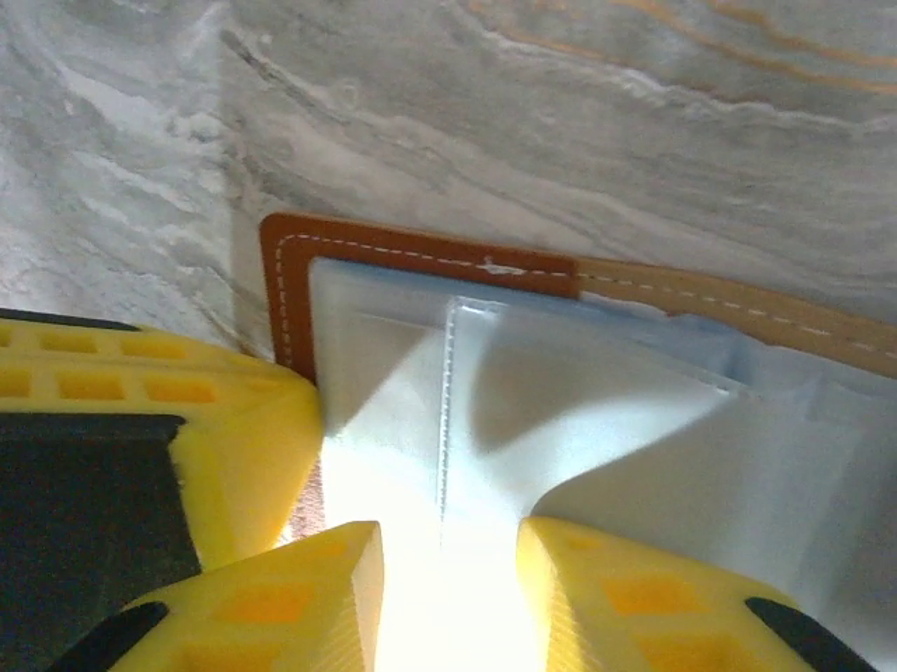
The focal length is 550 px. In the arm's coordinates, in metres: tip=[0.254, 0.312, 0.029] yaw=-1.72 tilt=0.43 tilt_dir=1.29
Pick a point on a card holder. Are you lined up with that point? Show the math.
Card holder: at (487, 406)
Where the gripper would land: (467, 525)
Error right in the image ≈ 0.003 m
Error up in the image ≈ 0.025 m
Image right, in the arm's axes = (cos(yaw), sin(yaw)) = (cos(-1.72), sin(-1.72)) = (-0.149, -0.989)
Image up, in the arm's axes = (-sin(yaw), cos(yaw)) = (0.989, -0.149)
Move = error right × image right + error up × image up = 0.003 × (-0.149, -0.989) + 0.025 × (0.989, -0.149) = (0.024, -0.007) m
New position = tip + move = (0.254, 0.312) + (0.024, -0.007) = (0.278, 0.305) m
Length of the move = √(0.024² + (-0.007)²) = 0.025 m
Lined up (within 0.02 m)? 0.025 ≥ 0.02, so no
